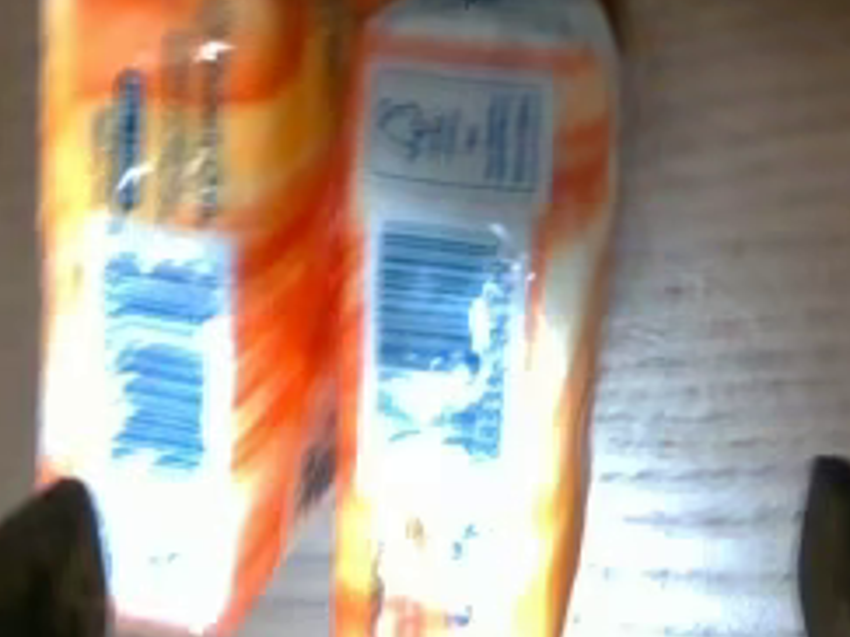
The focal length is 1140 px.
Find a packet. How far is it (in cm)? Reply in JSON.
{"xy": [484, 166], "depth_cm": 10.8}
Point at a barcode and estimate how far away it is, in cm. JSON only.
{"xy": [452, 281], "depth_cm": 11.0}
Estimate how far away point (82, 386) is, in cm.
12.2
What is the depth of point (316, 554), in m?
0.185
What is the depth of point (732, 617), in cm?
17.4
